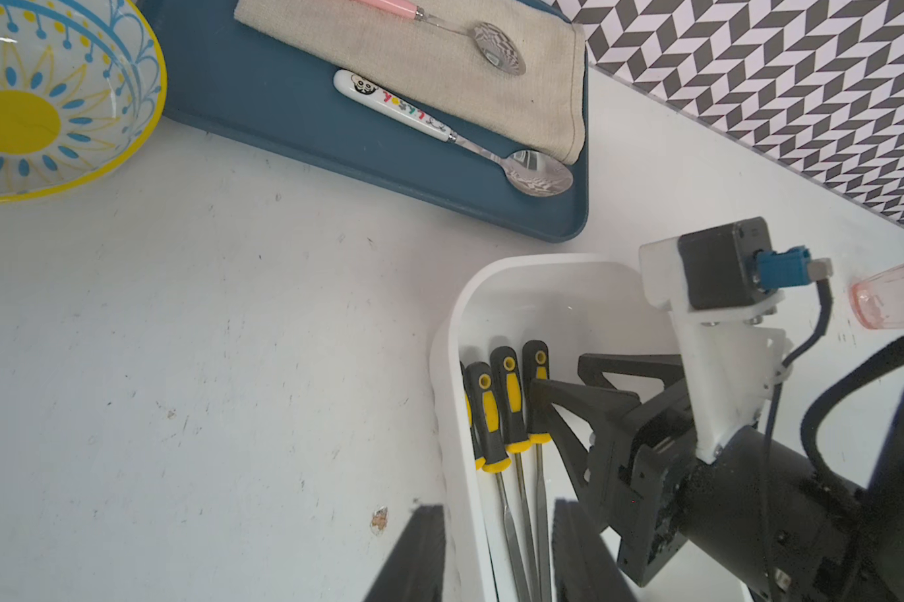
Measured from the fingertips, the dark blue tray at (253, 91) is 288 mm away.
The TCP must translate sideways to align with the white storage box at (570, 302), by 79 mm to the right.
The forward offset of the white storage box at (570, 302) from the gripper's fingertips along the approach axis is 225 mm.
